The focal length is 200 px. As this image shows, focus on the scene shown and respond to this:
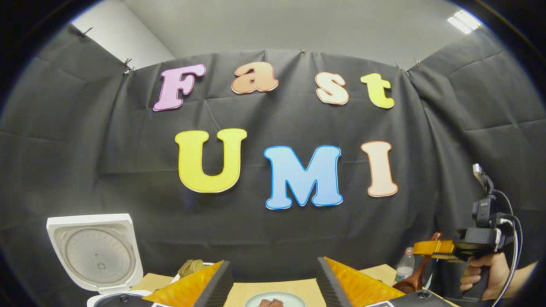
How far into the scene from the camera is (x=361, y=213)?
0.828 m

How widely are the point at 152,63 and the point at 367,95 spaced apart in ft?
7.792

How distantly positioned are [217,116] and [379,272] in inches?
46.30

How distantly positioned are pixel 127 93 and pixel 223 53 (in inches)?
26.65

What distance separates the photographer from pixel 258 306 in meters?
0.451

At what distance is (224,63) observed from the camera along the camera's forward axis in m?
1.017

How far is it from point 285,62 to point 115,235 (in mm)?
1187

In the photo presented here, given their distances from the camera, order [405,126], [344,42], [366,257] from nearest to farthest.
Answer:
[366,257] → [405,126] → [344,42]

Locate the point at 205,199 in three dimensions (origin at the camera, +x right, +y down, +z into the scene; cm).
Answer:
(-30.9, 23.1, 80.7)

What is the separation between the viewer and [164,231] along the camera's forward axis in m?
0.736

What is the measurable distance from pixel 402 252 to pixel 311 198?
24.97 inches

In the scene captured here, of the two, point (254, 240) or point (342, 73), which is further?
point (342, 73)

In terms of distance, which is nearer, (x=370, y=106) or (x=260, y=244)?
(x=260, y=244)

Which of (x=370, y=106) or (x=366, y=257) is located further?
(x=370, y=106)

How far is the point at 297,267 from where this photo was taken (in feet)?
2.507

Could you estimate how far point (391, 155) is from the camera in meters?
0.869

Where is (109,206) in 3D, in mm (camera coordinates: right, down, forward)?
(-876, 273, 706)

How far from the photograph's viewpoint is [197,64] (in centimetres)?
101.5

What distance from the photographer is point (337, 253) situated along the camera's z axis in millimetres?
783

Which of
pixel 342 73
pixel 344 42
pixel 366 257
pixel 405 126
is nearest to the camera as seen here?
pixel 366 257

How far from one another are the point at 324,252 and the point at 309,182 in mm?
400

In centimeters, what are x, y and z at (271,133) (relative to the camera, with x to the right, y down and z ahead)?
(-0.7, -11.2, 91.1)

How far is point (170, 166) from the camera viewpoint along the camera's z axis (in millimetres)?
821
